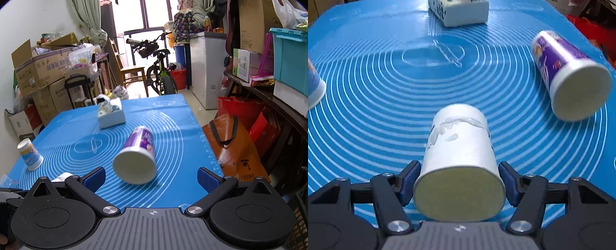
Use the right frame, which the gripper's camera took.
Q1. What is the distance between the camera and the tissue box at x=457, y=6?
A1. 326 millimetres

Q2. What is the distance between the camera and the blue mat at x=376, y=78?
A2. 264 millimetres

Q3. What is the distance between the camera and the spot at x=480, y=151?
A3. 118 millimetres

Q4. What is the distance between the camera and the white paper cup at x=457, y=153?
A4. 113 millimetres

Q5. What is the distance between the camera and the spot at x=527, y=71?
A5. 285 millimetres

